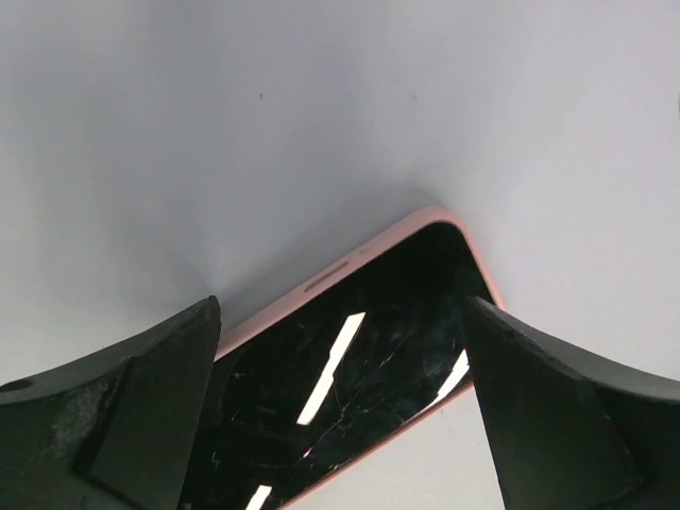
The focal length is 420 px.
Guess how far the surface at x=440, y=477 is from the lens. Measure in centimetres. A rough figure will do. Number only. 20
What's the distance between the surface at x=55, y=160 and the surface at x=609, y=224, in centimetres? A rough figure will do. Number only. 21
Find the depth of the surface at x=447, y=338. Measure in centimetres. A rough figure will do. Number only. 16
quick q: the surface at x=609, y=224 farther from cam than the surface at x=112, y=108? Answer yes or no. Yes.
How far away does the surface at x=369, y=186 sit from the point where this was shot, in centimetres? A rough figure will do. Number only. 15
